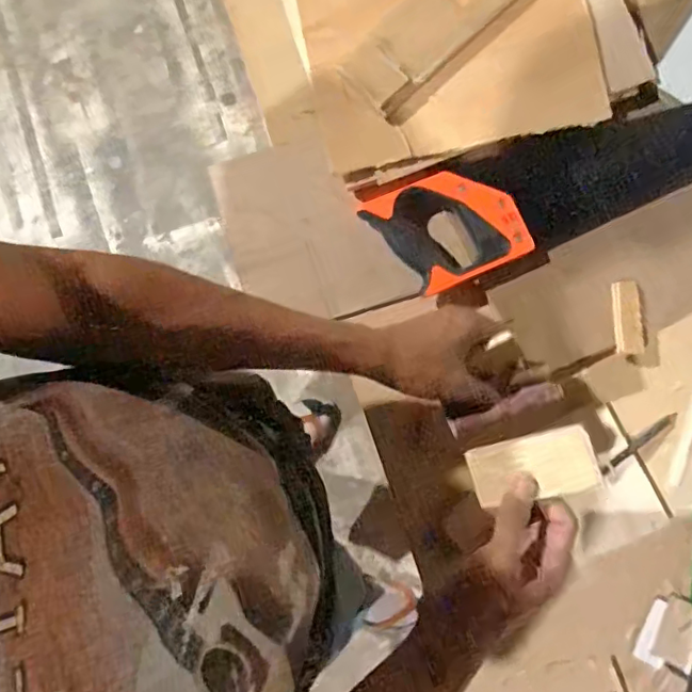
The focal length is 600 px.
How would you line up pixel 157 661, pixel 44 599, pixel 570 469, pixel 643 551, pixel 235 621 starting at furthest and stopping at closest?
pixel 643 551, pixel 570 469, pixel 235 621, pixel 157 661, pixel 44 599

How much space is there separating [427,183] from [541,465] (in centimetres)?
29.0

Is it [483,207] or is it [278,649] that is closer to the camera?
[278,649]

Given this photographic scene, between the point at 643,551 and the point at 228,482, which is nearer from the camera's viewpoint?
the point at 228,482

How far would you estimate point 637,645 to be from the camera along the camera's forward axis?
56.9 centimetres

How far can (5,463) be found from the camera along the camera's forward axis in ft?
0.726

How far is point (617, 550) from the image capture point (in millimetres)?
572

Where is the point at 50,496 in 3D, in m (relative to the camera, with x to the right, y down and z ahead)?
(-0.111, 0.056, 0.236)

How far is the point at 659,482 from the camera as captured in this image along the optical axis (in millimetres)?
578

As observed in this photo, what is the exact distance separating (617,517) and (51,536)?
502 millimetres

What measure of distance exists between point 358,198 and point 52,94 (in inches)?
45.23

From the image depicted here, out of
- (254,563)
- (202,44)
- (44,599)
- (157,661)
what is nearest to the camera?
(44,599)

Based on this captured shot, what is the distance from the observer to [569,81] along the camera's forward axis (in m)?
0.578

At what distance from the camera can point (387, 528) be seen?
4.262 ft

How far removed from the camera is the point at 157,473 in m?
0.327

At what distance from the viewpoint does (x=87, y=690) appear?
235mm

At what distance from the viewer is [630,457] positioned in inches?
22.38

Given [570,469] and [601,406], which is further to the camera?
[601,406]

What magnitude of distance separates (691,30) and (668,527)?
495 mm

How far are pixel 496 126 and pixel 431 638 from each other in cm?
45.6

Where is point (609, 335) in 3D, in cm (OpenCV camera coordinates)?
(25.8, -1.3, 58.2)

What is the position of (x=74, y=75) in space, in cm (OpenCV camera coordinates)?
(-63.0, -63.6, 137.8)

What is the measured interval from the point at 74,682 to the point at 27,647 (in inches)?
1.10
